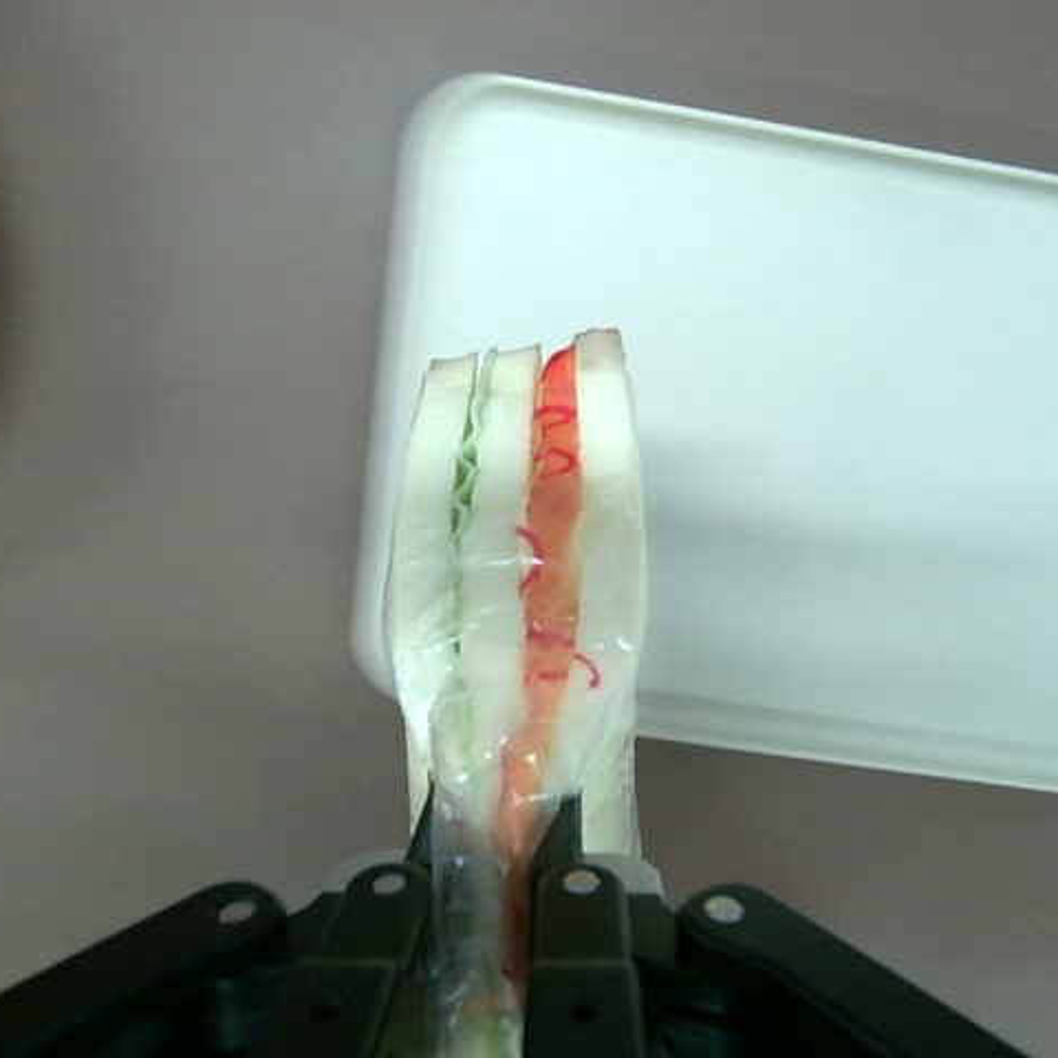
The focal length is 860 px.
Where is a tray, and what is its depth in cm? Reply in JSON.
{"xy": [922, 441], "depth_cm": 37.4}
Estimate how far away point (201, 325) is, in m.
0.361
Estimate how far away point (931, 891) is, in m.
0.432
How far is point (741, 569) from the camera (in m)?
0.388
